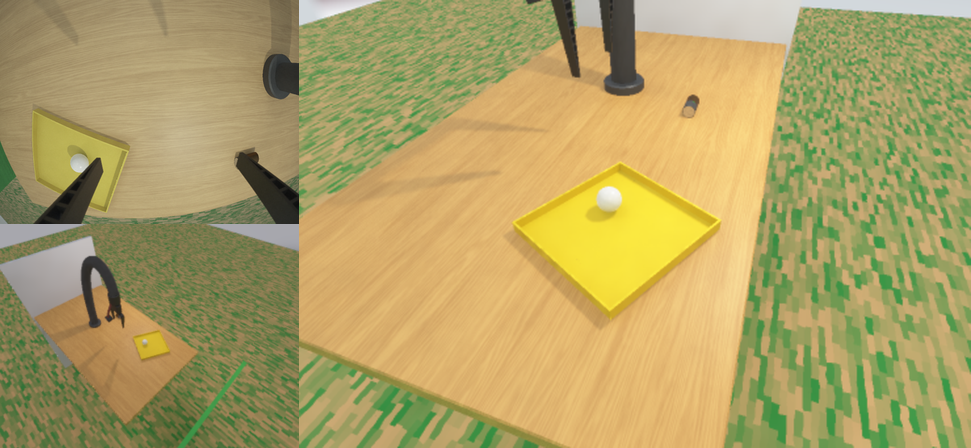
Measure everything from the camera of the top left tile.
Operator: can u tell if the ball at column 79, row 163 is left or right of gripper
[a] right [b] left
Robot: [b] left
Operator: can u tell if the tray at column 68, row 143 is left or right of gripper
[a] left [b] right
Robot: [a] left
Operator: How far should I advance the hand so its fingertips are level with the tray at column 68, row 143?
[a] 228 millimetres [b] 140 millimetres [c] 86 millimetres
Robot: [b] 140 millimetres
